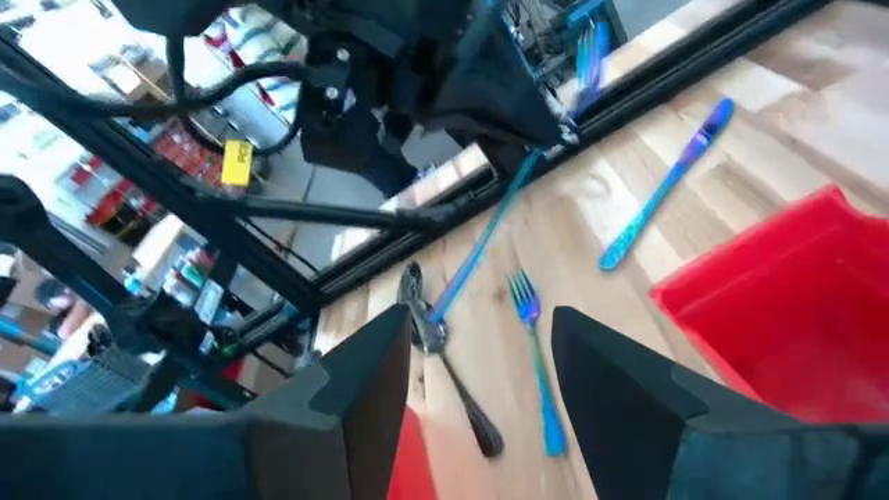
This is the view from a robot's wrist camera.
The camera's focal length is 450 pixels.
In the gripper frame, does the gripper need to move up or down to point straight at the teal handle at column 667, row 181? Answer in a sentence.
To aim directly at the teal handle at column 667, row 181, the end effector must shift, in its own frame, down.
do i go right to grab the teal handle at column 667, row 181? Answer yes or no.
yes
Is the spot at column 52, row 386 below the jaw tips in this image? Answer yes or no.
Yes.
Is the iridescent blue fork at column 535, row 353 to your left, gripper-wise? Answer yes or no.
no
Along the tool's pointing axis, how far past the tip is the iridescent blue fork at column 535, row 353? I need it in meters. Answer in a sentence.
For the fingertips to be even with the iridescent blue fork at column 535, row 353, the arm must advance 0.242 m.
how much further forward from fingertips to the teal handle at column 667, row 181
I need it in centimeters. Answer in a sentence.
The approach depth from the fingertips to the teal handle at column 667, row 181 is about 32.6 cm.
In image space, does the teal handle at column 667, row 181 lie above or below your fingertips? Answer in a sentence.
In the picture, the teal handle at column 667, row 181 is above the fingertips.
